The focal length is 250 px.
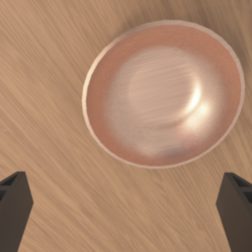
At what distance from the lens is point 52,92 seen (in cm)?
24.4

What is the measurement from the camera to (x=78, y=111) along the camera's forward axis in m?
0.26

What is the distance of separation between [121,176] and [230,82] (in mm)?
162

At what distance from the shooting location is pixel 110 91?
236 mm

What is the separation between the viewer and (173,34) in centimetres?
20.2

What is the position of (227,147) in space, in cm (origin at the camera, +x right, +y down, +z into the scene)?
(11.5, 2.5, 28.5)

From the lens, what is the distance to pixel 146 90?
24.2 cm

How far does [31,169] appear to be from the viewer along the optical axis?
29.2cm

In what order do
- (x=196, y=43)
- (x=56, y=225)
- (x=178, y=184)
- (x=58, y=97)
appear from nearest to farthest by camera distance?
(x=196, y=43)
(x=58, y=97)
(x=178, y=184)
(x=56, y=225)

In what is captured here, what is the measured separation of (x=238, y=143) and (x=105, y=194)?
170 millimetres

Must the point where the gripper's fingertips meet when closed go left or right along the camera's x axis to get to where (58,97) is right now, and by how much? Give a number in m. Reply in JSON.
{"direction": "left", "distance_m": 0.067}

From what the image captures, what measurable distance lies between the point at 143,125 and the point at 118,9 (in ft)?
0.37

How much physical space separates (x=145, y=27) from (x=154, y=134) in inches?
4.47

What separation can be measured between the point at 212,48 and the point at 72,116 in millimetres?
146

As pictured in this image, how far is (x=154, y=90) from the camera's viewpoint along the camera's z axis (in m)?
0.24

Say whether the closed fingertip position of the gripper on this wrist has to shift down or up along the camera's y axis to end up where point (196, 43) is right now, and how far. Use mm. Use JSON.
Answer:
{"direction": "up", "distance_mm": 92}

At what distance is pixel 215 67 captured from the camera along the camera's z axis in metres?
0.22

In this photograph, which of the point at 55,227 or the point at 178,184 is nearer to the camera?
the point at 178,184

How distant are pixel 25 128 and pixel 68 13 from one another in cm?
12.6

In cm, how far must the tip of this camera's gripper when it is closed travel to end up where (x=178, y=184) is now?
22.8

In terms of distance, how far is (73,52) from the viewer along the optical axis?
226 mm

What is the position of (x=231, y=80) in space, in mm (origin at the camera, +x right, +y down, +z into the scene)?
(90, -39, 214)

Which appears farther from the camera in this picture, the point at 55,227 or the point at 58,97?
the point at 55,227

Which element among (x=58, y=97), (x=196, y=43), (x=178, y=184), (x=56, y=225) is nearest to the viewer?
(x=196, y=43)

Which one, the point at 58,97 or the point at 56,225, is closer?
the point at 58,97

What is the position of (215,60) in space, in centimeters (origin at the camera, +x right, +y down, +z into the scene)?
(7.6, -5.6, 21.3)

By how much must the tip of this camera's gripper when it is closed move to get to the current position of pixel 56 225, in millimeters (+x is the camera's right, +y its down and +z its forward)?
(-95, 114, 244)
